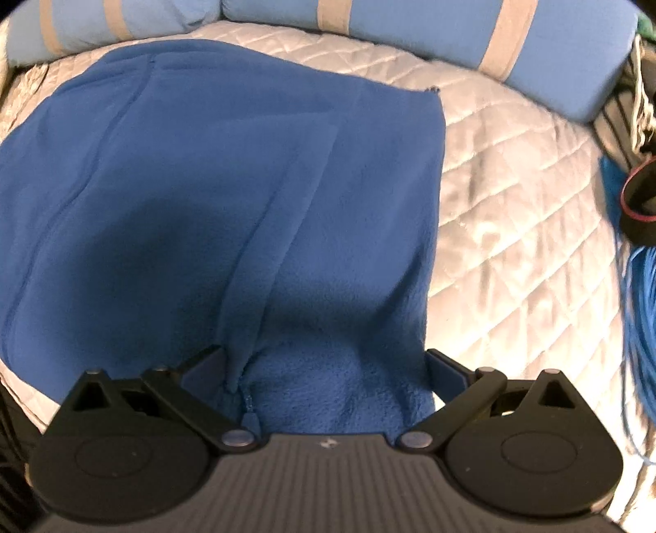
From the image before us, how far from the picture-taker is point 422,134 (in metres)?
0.162

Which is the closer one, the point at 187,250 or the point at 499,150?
the point at 187,250

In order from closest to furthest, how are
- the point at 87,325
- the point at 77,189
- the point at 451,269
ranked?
the point at 87,325
the point at 77,189
the point at 451,269

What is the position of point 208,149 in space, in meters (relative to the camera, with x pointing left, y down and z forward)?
(0.068, -0.074, 0.155)

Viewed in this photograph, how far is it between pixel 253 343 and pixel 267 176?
85 millimetres

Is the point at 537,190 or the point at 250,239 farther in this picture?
the point at 537,190

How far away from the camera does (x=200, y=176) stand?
0.150 m

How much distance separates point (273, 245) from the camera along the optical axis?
0.460 feet

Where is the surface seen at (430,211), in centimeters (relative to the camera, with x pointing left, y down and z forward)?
(-5.4, -3.5, 15.0)

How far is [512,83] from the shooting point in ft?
0.968

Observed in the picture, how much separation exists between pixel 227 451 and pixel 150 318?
103 mm

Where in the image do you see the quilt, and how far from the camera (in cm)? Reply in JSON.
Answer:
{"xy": [512, 225], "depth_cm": 23.4}

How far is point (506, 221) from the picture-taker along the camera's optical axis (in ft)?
0.769

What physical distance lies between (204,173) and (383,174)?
0.097 m

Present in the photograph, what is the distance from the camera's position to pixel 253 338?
0.422 feet

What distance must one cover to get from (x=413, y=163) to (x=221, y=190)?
0.343 feet

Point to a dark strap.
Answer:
[635, 197]

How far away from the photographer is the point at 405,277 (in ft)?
0.463

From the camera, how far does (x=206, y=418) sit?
6.4 cm
